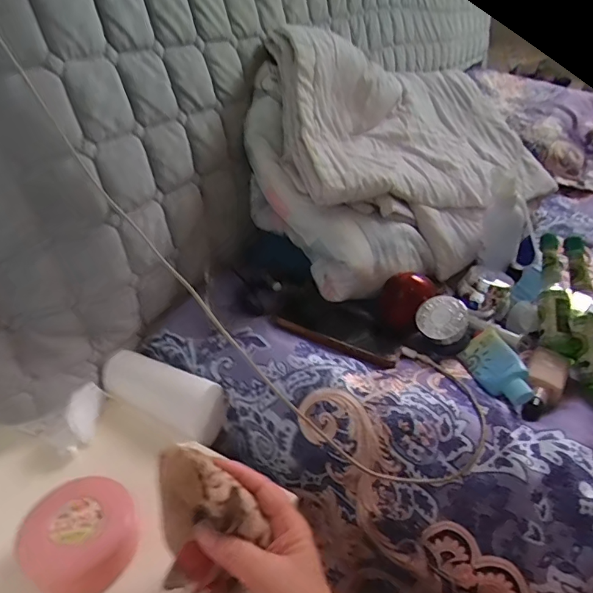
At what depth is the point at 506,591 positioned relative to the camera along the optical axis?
397mm

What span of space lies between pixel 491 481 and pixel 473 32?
159.2 cm

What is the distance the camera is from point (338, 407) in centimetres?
46.1

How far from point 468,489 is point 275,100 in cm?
52.9

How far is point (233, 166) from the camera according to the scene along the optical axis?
641 millimetres

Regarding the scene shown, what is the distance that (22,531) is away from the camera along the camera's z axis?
370mm

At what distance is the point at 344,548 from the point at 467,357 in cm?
24.9

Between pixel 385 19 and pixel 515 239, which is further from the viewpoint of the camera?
pixel 385 19

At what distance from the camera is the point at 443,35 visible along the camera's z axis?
4.382 ft

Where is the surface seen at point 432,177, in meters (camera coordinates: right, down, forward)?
(0.202, -0.176, 0.687)

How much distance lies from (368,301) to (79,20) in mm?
426

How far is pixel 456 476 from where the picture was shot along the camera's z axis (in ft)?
1.373

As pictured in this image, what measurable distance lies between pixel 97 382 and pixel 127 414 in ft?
0.186

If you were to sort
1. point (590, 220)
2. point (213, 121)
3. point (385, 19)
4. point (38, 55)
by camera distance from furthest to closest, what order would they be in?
point (385, 19) > point (590, 220) > point (213, 121) > point (38, 55)

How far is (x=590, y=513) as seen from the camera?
1.274 ft

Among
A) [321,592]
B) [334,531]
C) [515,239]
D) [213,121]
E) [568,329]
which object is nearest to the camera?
[321,592]

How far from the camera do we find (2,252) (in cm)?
44.7

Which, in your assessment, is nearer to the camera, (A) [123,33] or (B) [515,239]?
(A) [123,33]

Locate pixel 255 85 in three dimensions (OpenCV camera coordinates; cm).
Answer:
(-5.7, -29.5, 64.9)

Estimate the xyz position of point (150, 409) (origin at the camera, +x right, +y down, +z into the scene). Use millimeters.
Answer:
(-158, 123, 502)

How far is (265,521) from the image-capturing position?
0.327 meters

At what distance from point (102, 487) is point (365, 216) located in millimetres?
413

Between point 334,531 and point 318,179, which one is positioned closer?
point 334,531
